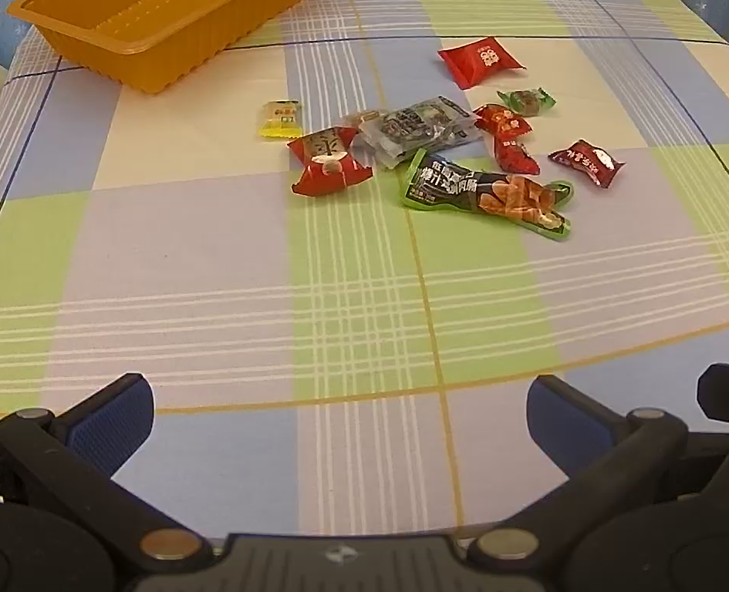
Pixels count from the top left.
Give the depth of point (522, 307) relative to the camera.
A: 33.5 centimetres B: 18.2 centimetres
A
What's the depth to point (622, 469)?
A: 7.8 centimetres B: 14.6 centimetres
A
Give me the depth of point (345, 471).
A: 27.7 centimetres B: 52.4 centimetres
A
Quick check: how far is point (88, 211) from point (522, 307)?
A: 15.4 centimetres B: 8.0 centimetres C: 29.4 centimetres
C
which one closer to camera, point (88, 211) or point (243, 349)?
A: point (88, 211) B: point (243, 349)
B
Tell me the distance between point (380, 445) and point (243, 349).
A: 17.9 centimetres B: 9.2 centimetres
B
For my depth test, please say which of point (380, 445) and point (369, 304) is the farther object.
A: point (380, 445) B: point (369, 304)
B
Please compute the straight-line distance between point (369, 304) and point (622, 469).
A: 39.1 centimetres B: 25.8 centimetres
B
